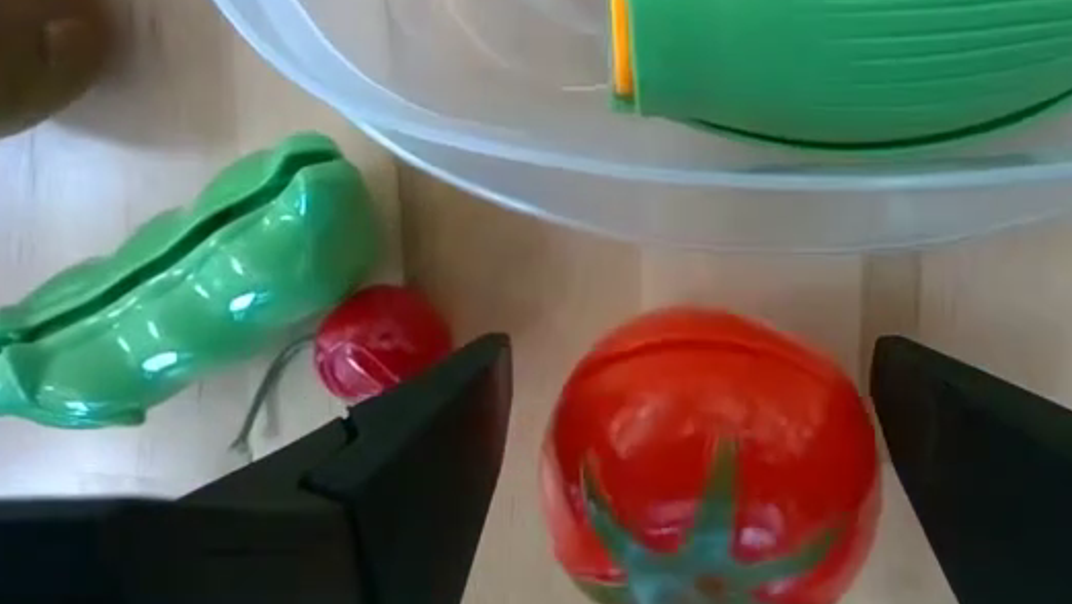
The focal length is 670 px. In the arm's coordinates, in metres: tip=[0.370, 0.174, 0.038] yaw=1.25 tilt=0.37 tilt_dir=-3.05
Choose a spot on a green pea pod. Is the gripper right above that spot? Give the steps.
Green pea pod: pixel (177, 300)
Where the gripper would land: (695, 363)
Gap right in the picture ≈ -0.092 m
Gap up in the picture ≈ 0.010 m
Picture right, in the arm's axes = (cos(yaw), sin(yaw)) = (cos(1.25), sin(1.25)) = (0.315, 0.949)
Picture up, in the arm's axes = (-sin(yaw), cos(yaw)) = (-0.949, 0.315)
Move = gap right × picture right + gap up × picture up = -0.092 × (0.315, 0.949) + 0.010 × (-0.949, 0.315) = (-0.038, -0.084) m
Target = tip + move = (0.370, 0.174) + (-0.038, -0.084) = (0.332, 0.090) m
Distance to move = √((-0.038)² + (-0.084)²) = 0.092 m
Lined up (within 0.02 m)? 0.092 ≥ 0.02, so no
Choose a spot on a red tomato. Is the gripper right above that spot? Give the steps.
Red tomato: pixel (711, 457)
Where the gripper would land: (695, 363)
Gap right in the picture ≈ 0.003 m
Gap up in the picture ≈ -0.009 m
Picture right, in the arm's axes = (cos(yaw), sin(yaw)) = (cos(1.25), sin(1.25)) = (0.315, 0.949)
Picture up, in the arm's axes = (-sin(yaw), cos(yaw)) = (-0.949, 0.315)
Move = gap right × picture right + gap up × picture up = 0.003 × (0.315, 0.949) + (-0.009) × (-0.949, 0.315) = (0.009, 0.000) m
Target = tip + move = (0.370, 0.174) + (0.009, 0.000) = (0.379, 0.174) m
Distance to move = √(0.009² + 0.000²) = 0.009 m
Lined up (within 0.02 m)? 0.009 < 0.02, so yes
